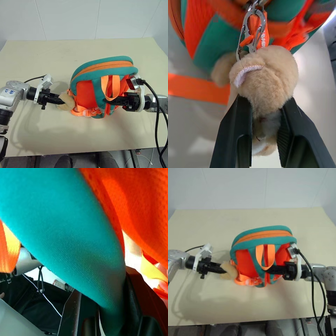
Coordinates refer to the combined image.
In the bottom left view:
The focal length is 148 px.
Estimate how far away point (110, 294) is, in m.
0.06
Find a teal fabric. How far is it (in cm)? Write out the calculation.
Location: (73, 243)
Endpoints: (44, 265), (104, 214)
Span in the image = sqrt((104 - 44)**2 + (265 - 214)**2) = 79 px
True span ~ 2.9 cm
Depth = focal length * true span / span in the image = 148 * 2.9 / 79 = 5.4 cm
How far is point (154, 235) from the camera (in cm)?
9.6
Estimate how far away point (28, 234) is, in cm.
5.2
